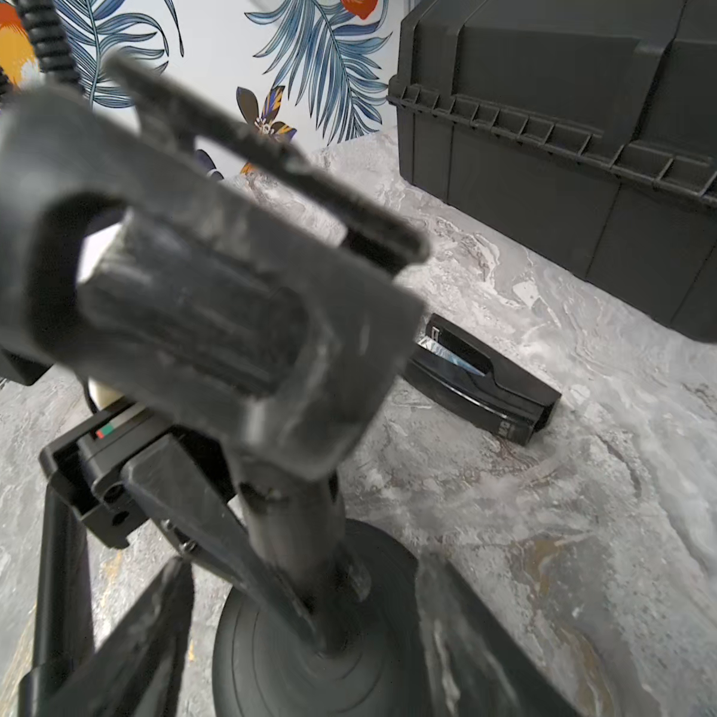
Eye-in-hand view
alignment offset from the gripper axis to the black toolbox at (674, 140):
right by 23.2 centimetres and up by 8.6 centimetres
the black toolbox depth from viewpoint:
25.6 centimetres
